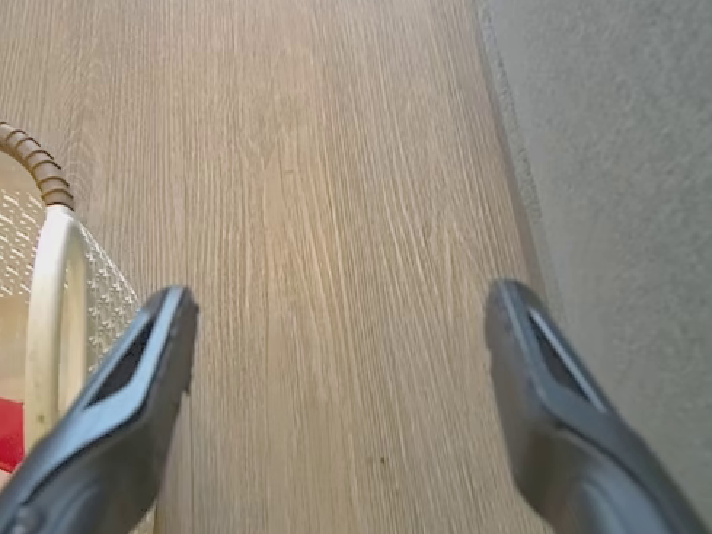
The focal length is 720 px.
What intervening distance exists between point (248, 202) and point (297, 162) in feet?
0.13

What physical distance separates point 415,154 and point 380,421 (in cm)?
16.1

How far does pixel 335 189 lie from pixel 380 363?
11.1cm

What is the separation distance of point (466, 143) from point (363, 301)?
118 mm

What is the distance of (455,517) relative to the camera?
36.8cm

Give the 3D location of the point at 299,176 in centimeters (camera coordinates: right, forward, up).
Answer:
(-3.6, 44.8, 5.7)

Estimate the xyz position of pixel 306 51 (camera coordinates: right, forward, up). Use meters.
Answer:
(-0.034, 0.484, 0.149)

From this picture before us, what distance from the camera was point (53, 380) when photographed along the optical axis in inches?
9.66

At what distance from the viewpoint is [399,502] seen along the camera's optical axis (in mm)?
374

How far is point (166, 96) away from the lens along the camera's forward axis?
48.6 cm

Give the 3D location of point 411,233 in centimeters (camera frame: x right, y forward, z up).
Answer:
(3.2, 42.4, 2.0)

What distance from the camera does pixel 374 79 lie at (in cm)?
46.8

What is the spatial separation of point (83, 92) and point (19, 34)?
0.295 ft

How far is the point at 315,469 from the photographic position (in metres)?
0.39

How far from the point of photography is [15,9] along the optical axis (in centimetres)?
54.0

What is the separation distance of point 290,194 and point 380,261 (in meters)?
0.07

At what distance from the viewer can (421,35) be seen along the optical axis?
47.6cm

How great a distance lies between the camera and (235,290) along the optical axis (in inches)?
16.77
